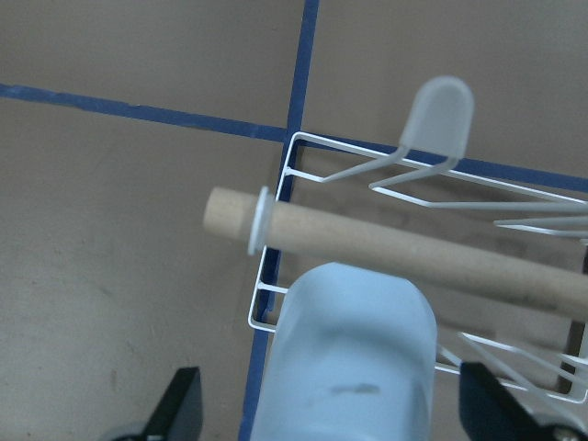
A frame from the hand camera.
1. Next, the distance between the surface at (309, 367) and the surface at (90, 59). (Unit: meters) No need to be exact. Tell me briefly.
Just about 0.26 m.
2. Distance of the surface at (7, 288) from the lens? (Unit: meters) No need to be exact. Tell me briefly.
About 0.29 m from the camera.
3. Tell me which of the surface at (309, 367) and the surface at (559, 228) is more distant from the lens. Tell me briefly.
The surface at (559, 228) sits farther back.
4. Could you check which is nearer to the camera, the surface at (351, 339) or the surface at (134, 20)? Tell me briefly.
The surface at (351, 339) sits closer.
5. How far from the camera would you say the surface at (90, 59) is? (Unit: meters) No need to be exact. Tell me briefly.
It's about 0.29 m away.
